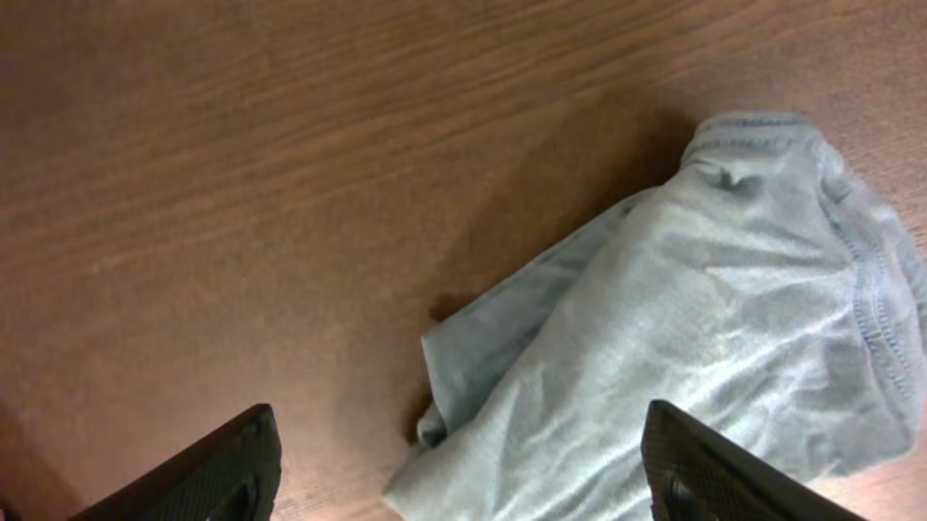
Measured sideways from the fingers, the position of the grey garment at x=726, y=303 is 9.3 cm right.
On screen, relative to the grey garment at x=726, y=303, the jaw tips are lower.
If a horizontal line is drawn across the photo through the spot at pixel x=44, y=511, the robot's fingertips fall above it.
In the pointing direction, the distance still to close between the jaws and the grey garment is 7.1 cm.
